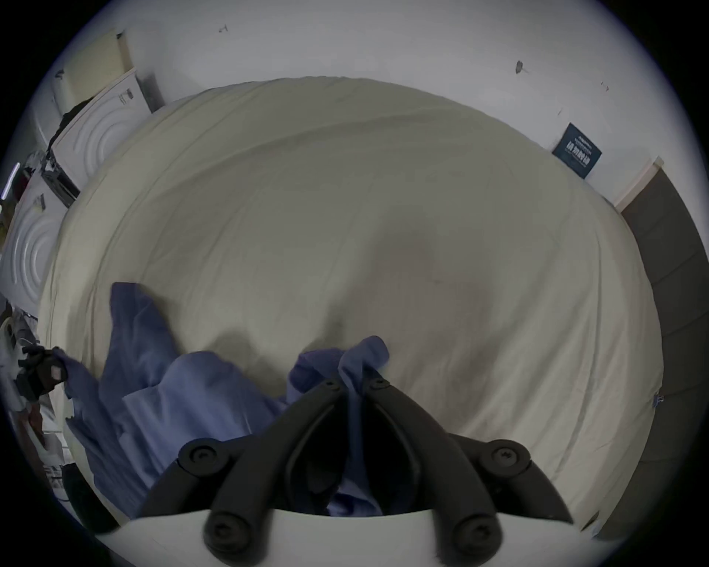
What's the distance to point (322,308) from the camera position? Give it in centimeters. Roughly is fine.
Depth: 14cm.
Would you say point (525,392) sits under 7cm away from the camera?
no
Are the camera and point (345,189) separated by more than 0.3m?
no
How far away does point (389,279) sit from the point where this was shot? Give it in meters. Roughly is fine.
Around 0.15m.
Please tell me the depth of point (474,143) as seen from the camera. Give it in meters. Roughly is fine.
Point (474,143) sits about 0.24m away.
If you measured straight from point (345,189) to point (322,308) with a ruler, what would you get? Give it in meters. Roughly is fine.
They're about 0.11m apart.
